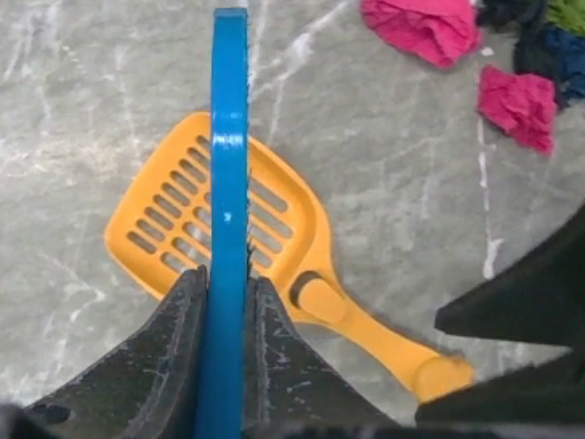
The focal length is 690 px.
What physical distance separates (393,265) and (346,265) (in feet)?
0.097

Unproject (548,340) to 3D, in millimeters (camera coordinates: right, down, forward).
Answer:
(116, 55, 320)

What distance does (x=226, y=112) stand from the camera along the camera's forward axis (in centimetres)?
14.3

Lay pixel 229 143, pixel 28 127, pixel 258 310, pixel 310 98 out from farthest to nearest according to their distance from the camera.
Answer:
pixel 310 98 > pixel 28 127 > pixel 229 143 > pixel 258 310

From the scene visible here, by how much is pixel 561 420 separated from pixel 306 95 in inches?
9.72

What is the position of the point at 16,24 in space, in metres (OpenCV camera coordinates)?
(-0.164, -0.116, 0.401)

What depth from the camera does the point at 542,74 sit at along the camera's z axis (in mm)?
443

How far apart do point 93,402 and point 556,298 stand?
0.868 ft

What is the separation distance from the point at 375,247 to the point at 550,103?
138 millimetres

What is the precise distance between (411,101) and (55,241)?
0.235 meters

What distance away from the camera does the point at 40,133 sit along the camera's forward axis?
1.322 feet

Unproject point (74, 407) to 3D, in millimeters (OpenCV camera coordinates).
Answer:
(-24, 21, 76)

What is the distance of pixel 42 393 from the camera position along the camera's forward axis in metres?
0.402

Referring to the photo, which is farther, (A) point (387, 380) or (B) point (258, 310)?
(A) point (387, 380)

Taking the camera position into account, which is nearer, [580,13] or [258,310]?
[258,310]

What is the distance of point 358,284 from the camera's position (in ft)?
1.421

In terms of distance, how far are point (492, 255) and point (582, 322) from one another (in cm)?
14.0

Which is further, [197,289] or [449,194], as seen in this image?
[449,194]

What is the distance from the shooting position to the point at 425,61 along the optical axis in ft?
1.449

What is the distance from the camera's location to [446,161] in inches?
17.45

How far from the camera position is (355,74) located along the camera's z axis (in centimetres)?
43.4

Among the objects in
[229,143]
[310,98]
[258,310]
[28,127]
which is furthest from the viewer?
[310,98]

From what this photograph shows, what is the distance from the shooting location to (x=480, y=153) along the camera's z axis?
1.467 feet
